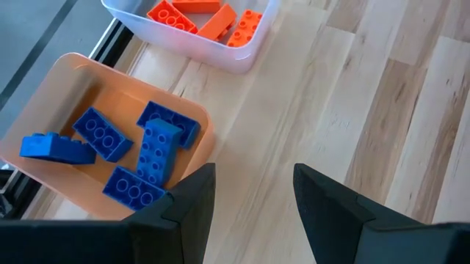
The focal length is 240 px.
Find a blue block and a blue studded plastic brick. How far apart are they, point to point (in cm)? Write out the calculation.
Blue block: pixel (95, 128), depth ≈ 27.2 cm
Blue studded plastic brick: pixel (53, 147), depth ≈ 22.8 cm
Gap in the image plane ≈ 2.5 cm
Depth gap = 27.2 - 22.8 = 4.4 cm
Distance = sqrt(gap in the image plane^2 + depth gap^2) = sqrt(2.5^2 + 4.4^2) = 5.1 cm
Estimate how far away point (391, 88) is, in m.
0.271
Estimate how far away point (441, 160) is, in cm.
24.7
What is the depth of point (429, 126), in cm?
25.6
